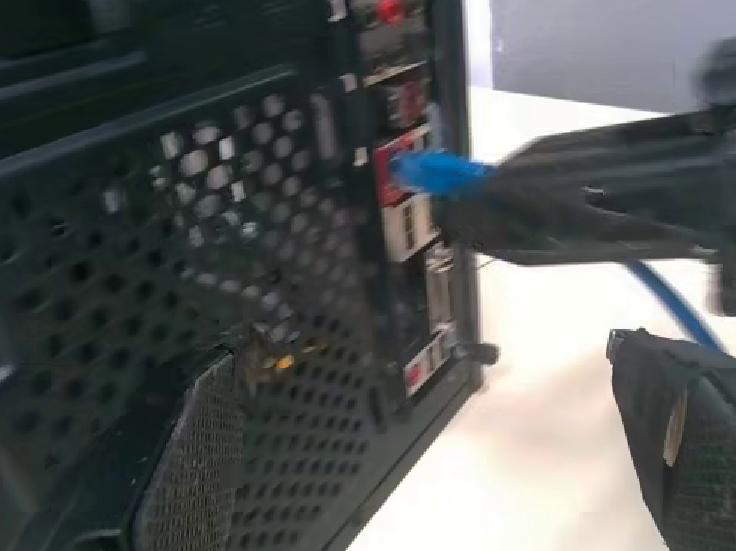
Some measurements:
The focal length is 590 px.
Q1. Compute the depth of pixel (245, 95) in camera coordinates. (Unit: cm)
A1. approx. 13.8 centimetres

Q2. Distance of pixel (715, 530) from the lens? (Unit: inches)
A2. approx. 2.6 inches

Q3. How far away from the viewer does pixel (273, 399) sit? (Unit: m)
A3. approx. 0.165 metres

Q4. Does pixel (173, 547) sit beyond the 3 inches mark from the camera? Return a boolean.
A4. false

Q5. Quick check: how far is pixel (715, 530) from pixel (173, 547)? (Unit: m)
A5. approx. 0.063 metres

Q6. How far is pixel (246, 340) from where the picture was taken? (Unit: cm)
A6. approx. 11.0 centimetres

